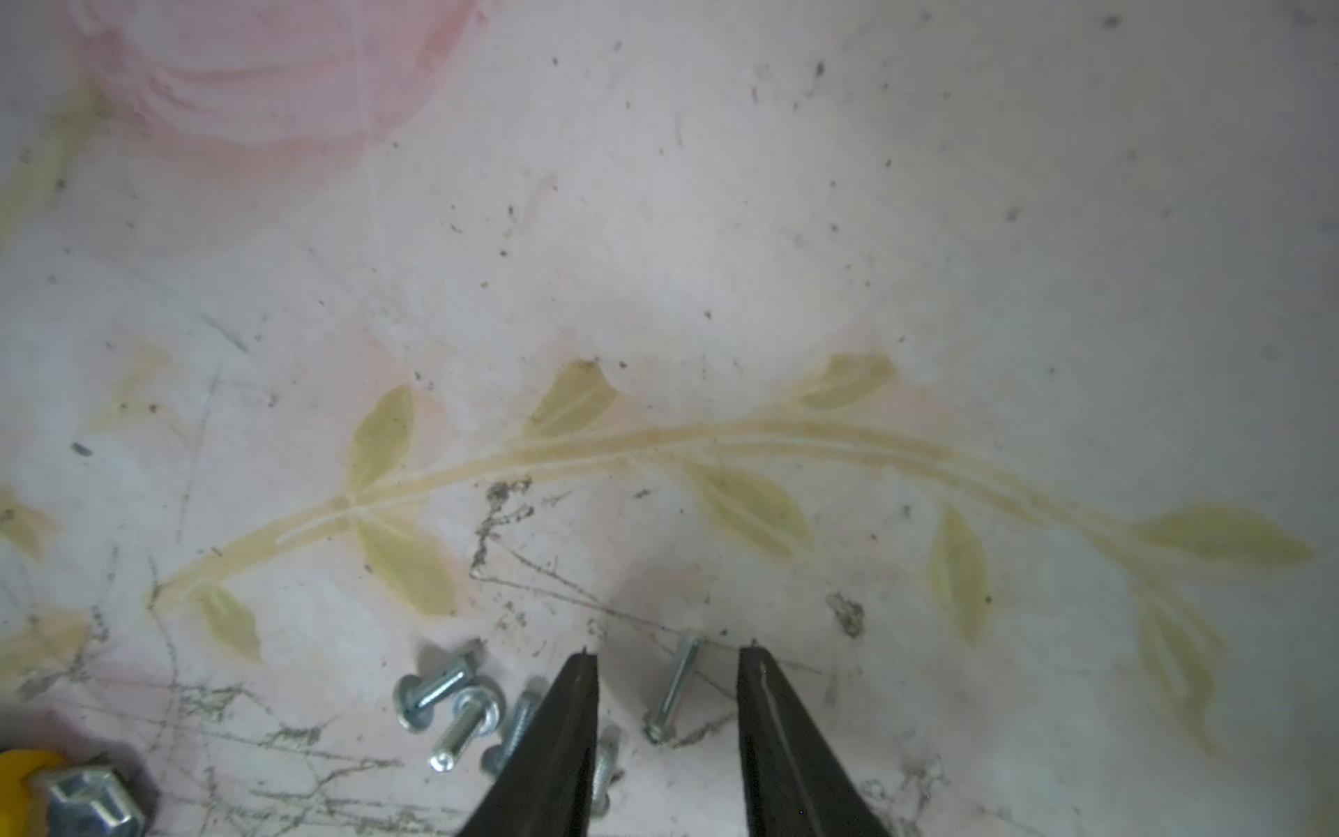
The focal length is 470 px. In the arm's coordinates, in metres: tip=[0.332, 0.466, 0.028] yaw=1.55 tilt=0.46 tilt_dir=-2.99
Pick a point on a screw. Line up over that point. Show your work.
Screw: pixel (657, 730)
Spot straight below the gripper: (667, 657)
Offset right in the image ≈ -0.002 m
Offset up in the image ≈ -0.016 m
Image right, in the arm's axes = (cos(yaw), sin(yaw)) = (cos(1.55), sin(1.55)) = (0.021, 1.000)
Image up, in the arm's axes = (-sin(yaw), cos(yaw)) = (-1.000, 0.021)
Move = offset right × image right + offset up × image up = -0.002 × (0.021, 1.000) + (-0.016) × (-1.000, 0.021) = (0.016, -0.002) m
Goal = tip + move = (0.332, 0.466) + (0.016, -0.002) = (0.348, 0.464) m
Distance to move = √(0.016² + (-0.002)²) = 0.016 m
Already lined up (within 0.02 m)? 0.016 < 0.02, so yes
